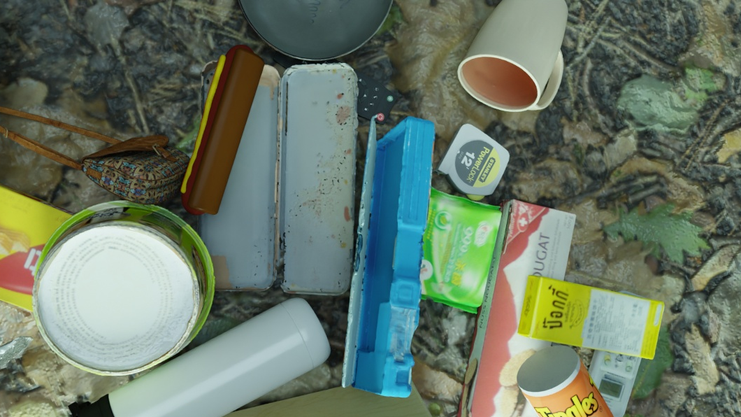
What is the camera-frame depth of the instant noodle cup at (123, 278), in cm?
52.2
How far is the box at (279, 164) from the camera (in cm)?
60.5
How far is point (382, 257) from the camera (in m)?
0.551
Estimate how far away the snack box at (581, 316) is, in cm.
63.7
